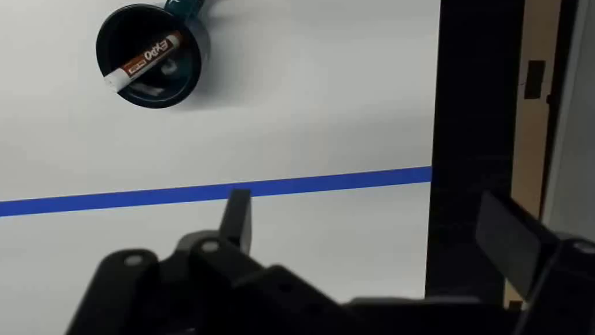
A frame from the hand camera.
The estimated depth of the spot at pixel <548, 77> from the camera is 133 centimeters.
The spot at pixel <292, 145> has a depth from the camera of 56 centimeters.
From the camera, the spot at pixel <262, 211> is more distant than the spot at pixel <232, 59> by 9 centimeters.
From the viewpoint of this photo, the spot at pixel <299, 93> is 53 centimeters away.
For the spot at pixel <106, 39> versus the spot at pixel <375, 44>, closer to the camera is the spot at pixel <106, 39>.
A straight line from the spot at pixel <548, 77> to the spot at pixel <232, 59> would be 119 centimeters long.
